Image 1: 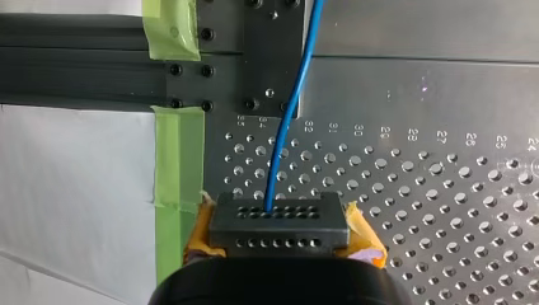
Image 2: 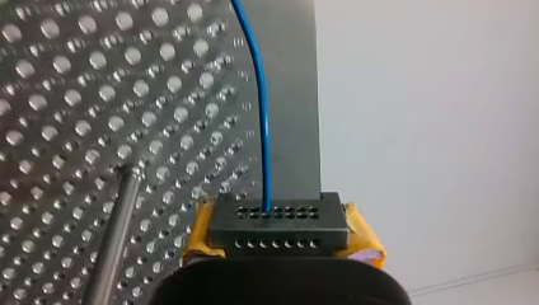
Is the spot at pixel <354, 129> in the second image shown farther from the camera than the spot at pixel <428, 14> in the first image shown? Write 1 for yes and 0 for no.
1
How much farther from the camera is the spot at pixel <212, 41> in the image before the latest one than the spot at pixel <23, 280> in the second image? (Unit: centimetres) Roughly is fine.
5
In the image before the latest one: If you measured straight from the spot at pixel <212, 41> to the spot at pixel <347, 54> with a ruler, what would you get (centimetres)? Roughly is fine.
11
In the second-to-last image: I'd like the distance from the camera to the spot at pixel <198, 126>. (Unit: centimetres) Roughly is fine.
34
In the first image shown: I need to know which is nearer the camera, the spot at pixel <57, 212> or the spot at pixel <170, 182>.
spot at pixel <170, 182>
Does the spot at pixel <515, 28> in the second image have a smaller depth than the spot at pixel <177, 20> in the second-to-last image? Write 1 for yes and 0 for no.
0
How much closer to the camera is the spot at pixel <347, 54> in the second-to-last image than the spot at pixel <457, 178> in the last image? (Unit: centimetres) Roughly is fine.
84
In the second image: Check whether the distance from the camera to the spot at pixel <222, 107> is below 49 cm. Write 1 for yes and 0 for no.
1
